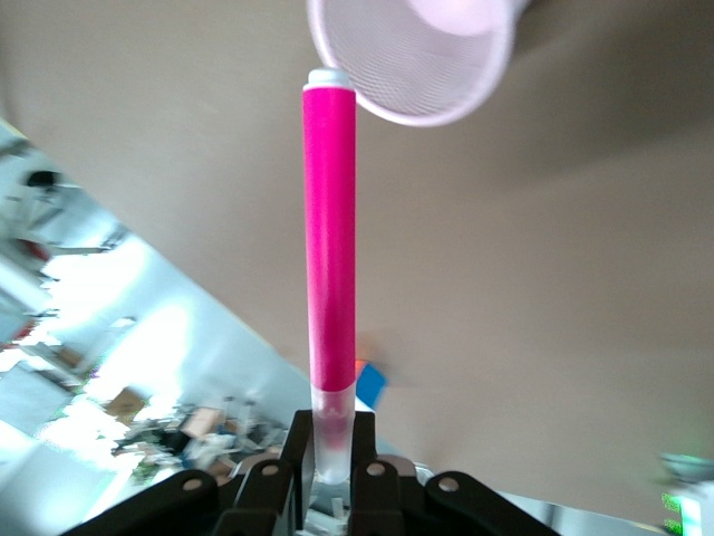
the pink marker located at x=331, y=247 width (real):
0.5 inches
